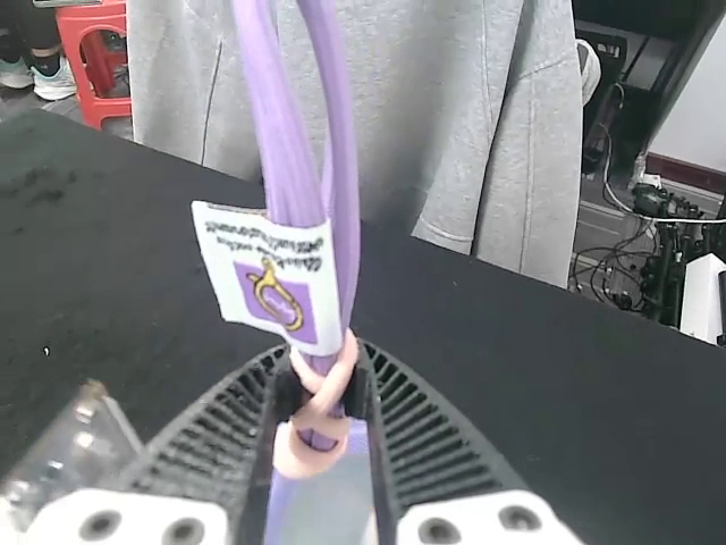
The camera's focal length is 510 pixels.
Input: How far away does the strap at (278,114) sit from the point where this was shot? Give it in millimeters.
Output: about 106 mm
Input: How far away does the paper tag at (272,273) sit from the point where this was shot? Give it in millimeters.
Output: about 115 mm
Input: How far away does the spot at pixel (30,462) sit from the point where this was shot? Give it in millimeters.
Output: about 403 mm
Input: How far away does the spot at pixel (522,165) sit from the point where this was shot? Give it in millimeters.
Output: about 531 mm
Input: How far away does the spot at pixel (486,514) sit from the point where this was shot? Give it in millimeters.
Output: about 79 mm
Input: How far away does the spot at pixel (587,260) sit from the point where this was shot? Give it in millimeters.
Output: about 1354 mm
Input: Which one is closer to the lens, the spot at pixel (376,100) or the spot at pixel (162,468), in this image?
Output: the spot at pixel (162,468)
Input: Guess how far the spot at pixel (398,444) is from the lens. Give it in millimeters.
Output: about 99 mm
